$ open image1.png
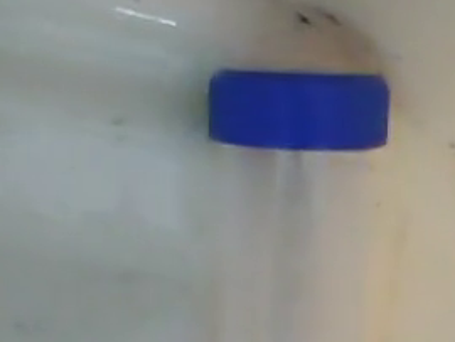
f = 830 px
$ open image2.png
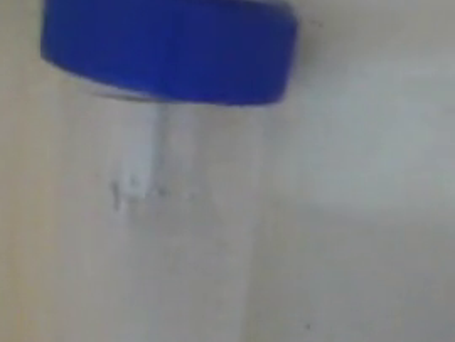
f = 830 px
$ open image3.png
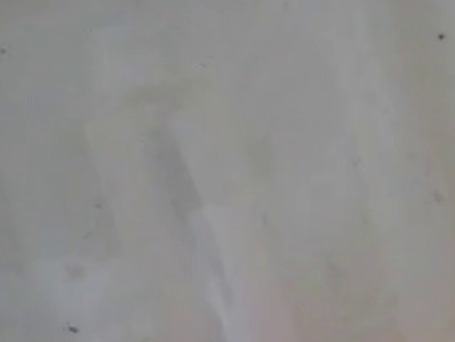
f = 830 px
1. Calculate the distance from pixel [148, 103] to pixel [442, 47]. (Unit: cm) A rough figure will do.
Close to 7 cm.
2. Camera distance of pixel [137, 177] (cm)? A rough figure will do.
Depth: 18 cm.
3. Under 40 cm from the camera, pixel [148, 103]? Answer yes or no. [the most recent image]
Yes.
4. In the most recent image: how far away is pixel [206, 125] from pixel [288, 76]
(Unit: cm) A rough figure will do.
I get 2 cm.
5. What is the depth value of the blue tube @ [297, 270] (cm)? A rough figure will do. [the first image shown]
That's 17 cm.
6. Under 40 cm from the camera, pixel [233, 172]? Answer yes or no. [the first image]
Yes.
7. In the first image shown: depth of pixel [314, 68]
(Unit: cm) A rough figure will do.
Maybe 17 cm.
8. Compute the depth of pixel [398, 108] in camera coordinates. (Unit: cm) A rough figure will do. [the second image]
Somewhere near 12 cm.
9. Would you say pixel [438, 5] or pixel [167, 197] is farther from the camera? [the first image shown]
Pixel [167, 197] is deeper.
